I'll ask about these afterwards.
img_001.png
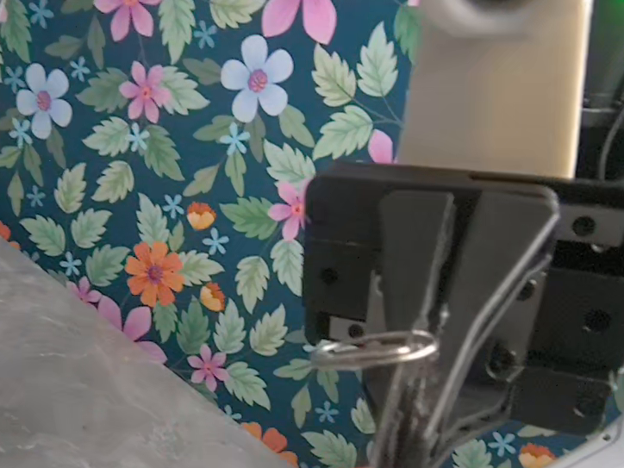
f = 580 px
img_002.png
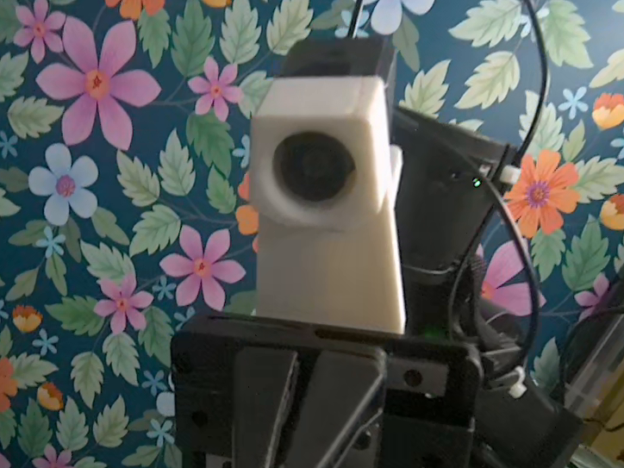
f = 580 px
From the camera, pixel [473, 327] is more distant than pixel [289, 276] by 11.4 centimeters.
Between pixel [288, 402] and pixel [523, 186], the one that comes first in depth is pixel [288, 402].
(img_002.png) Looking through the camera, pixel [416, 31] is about 69.3 centimeters away.
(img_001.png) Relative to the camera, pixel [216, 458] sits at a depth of 62.0 centimeters.
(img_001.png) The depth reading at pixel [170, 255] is 78.1 centimeters.
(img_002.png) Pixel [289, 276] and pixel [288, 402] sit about 4.6 centimeters from each other.
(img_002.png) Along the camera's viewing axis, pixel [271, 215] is 16.5 centimeters out.
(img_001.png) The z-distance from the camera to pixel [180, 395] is 68.3 centimeters.
